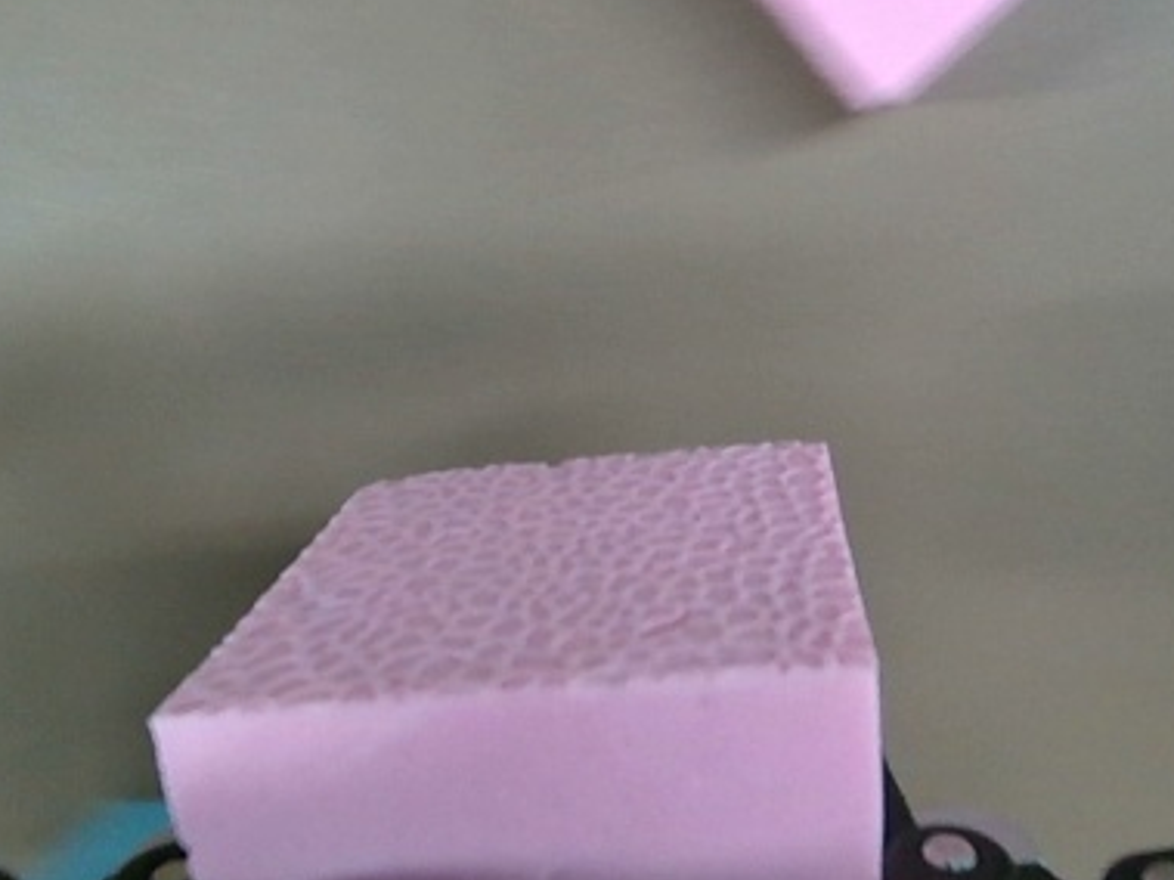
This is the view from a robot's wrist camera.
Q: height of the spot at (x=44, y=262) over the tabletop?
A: Approximately 0.0 centimeters.
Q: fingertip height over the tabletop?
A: Approximately 13.8 centimeters.
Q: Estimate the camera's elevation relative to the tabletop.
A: Approximately 28.8 centimeters.
